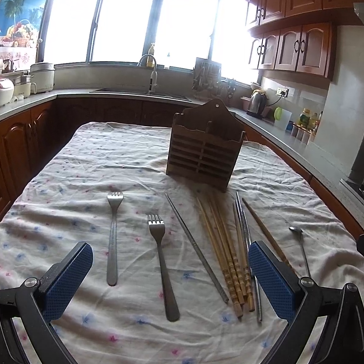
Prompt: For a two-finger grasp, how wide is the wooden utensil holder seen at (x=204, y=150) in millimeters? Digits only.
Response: 145

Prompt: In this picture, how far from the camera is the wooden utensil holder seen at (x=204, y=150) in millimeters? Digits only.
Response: 376

